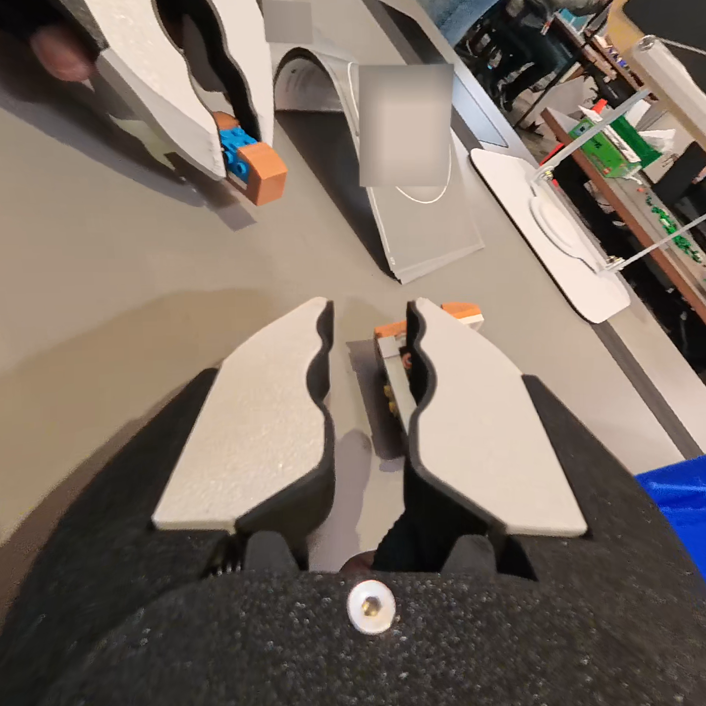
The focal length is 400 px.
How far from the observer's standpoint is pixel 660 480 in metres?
0.139

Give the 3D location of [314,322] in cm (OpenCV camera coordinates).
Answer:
(-1.1, -0.9, 11.3)

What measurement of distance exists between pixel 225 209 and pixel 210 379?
5.40 inches

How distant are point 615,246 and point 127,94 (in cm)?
177.9

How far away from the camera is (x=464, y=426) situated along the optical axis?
81mm

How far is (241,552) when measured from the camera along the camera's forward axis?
6.8cm

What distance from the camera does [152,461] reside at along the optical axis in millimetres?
75

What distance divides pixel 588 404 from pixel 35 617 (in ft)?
1.077

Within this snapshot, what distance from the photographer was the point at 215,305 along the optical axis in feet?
0.568

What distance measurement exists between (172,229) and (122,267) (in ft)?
0.100

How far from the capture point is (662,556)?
0.060m

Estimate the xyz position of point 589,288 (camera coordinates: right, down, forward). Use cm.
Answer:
(25.0, -7.0, 40.4)

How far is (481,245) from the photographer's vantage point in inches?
12.74

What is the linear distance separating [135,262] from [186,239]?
26mm

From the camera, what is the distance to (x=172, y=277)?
0.168 metres

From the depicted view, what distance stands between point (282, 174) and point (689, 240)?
7.120ft

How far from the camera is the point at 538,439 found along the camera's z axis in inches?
3.08

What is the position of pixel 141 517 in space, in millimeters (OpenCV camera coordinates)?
(-33, 26, 67)
